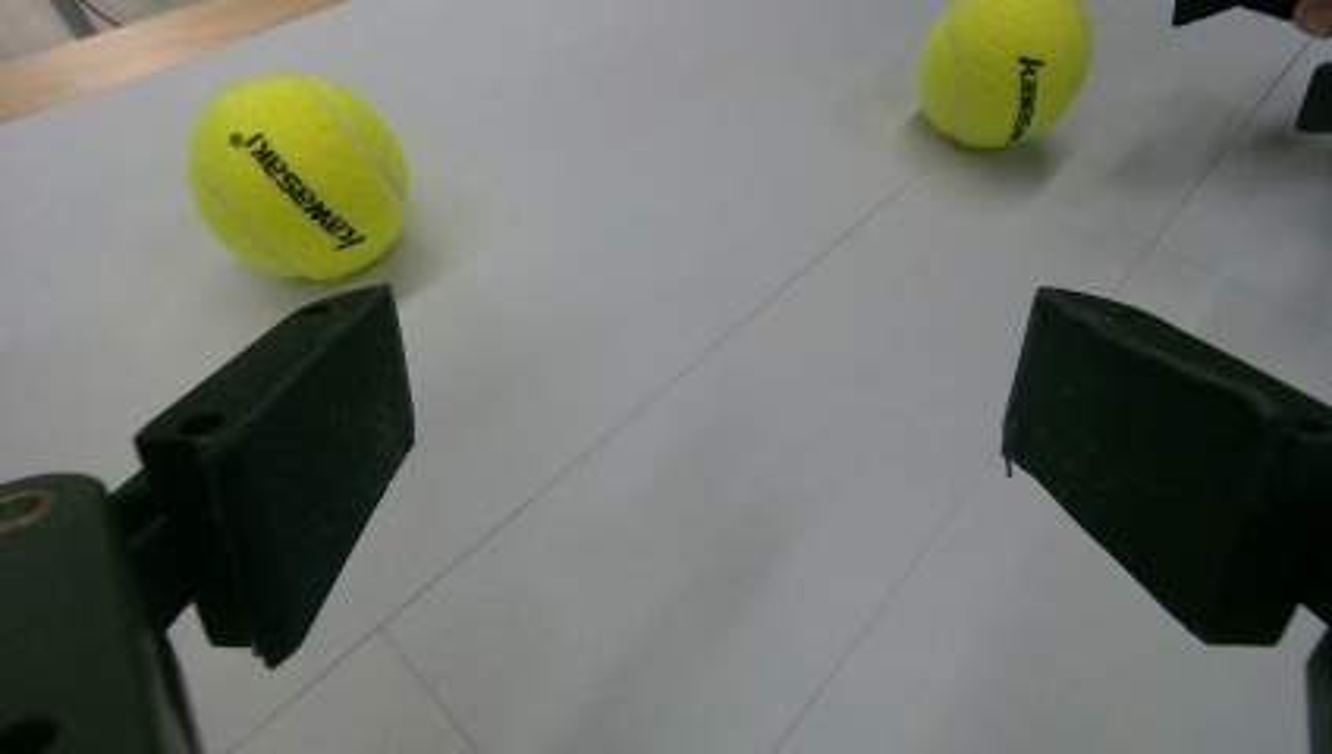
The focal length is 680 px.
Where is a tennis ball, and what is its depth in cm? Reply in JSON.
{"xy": [296, 164], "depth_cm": 20.2}
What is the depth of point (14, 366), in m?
0.22
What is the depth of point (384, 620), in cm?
17.6
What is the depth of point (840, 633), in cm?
18.0
